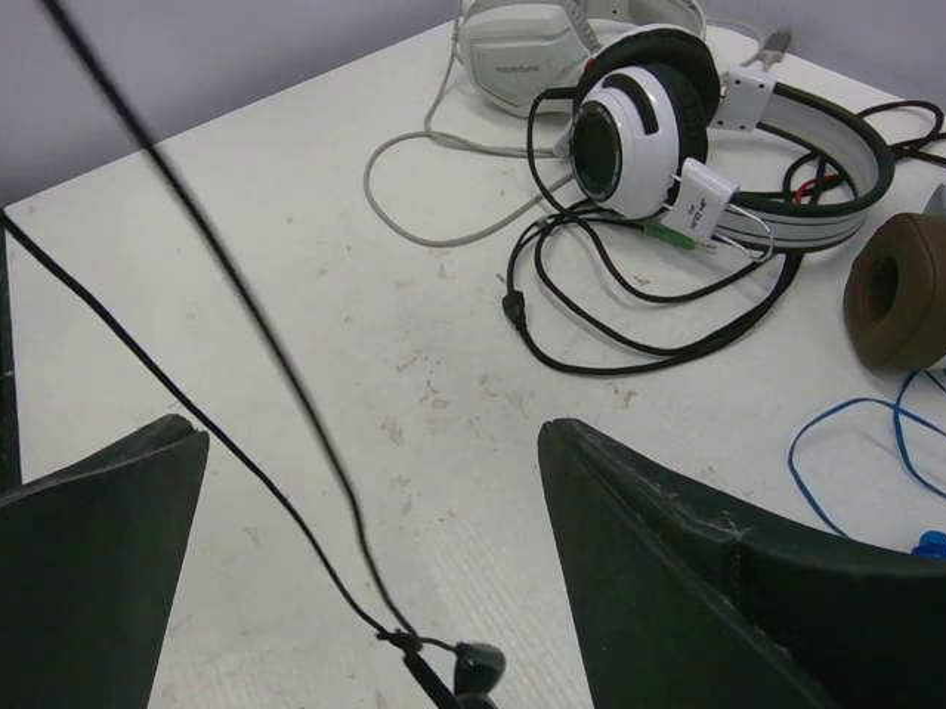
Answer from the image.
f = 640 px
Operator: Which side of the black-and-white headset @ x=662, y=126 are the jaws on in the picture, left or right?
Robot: left
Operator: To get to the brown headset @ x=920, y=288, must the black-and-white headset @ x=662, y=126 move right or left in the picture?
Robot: right
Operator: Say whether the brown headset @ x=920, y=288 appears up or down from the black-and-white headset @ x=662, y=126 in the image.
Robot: down
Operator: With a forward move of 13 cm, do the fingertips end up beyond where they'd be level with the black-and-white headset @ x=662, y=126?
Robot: No
